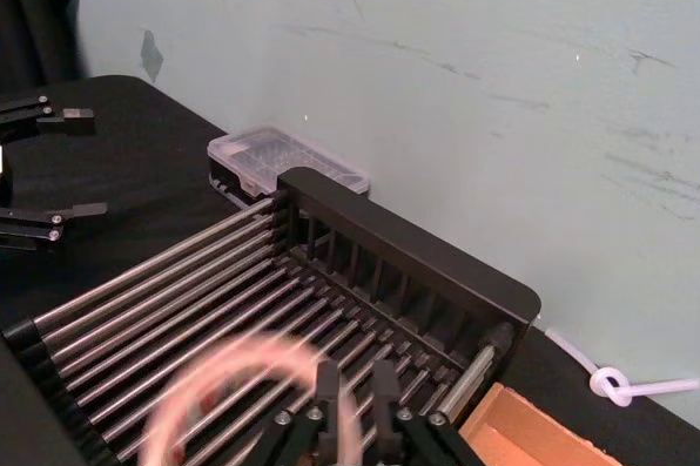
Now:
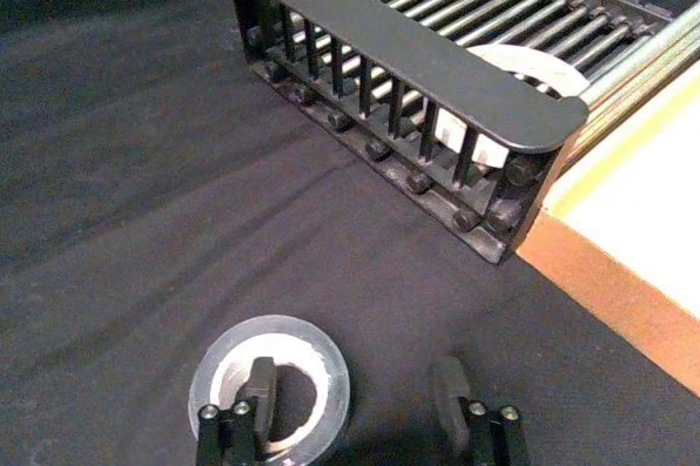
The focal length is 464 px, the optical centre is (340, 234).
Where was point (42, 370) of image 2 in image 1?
out of view
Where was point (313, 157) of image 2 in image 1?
out of view
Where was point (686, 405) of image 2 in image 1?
out of view
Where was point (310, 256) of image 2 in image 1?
out of view
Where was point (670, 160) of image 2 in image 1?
out of view
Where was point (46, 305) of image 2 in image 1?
out of view
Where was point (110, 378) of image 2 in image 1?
out of view
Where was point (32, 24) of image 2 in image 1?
out of view
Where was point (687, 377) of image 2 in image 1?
out of view
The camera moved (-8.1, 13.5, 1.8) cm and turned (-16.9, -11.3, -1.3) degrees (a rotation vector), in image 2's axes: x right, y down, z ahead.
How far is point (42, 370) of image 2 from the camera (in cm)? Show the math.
Match in image 1: out of view, so can't triangulate
Estimated depth ≈ 20.4 cm
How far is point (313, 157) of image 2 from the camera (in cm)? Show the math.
Match in image 1: out of view, so can't triangulate
Estimated depth ≈ 27.0 cm
